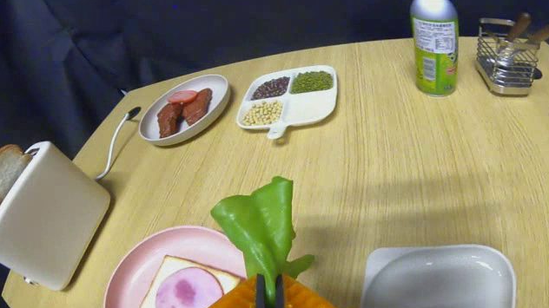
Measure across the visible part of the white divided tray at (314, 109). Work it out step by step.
Actual span ≈ 17.0 cm
Edge pixels: (236, 115), (337, 90)
Apparent span = √((337 − 236)² + (115 − 90)²) = 104 px
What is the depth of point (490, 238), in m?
0.203
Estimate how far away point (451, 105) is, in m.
0.328
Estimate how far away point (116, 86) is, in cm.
101.7
